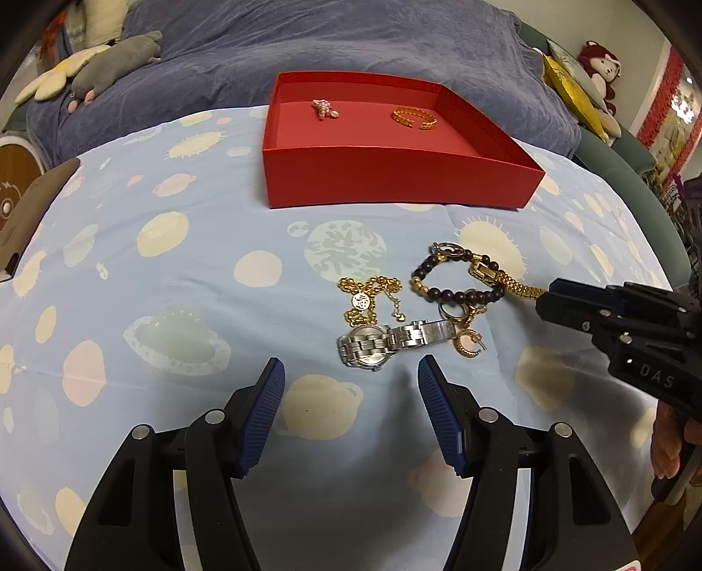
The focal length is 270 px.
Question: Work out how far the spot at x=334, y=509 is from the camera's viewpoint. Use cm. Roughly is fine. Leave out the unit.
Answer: 9

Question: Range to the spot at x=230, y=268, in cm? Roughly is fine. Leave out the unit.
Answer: 15

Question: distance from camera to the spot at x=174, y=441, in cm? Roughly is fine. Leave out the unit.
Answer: 6

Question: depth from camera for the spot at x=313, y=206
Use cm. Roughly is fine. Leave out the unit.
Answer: 19

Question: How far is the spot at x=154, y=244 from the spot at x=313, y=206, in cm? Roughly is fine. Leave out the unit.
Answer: 12

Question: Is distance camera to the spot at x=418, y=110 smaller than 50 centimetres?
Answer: yep

